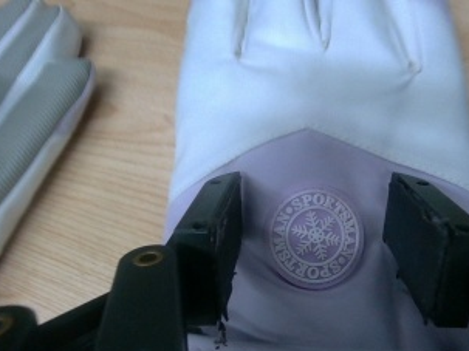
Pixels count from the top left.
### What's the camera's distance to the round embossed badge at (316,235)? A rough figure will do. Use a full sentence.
The z-distance from the camera to the round embossed badge at (316,235) is 10 centimeters.

